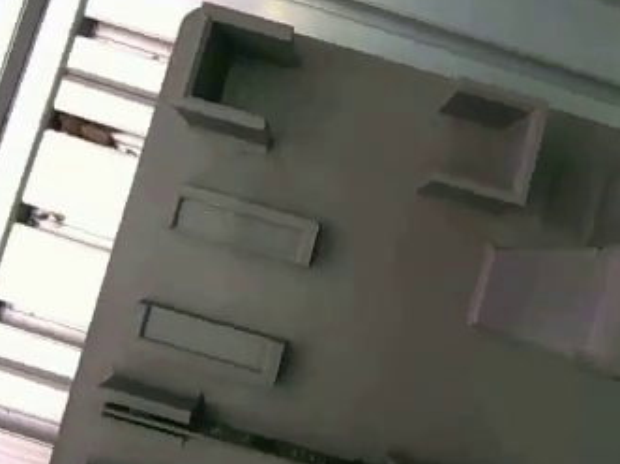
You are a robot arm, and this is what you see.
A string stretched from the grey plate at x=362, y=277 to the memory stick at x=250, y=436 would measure three inches.
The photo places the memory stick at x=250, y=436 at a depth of eleven inches.
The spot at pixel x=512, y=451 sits eleven inches from the camera.
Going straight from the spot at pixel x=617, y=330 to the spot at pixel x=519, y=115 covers five inches.
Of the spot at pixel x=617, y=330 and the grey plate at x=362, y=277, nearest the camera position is the spot at pixel x=617, y=330.
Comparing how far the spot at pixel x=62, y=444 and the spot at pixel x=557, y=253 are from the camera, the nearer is the spot at pixel x=557, y=253.
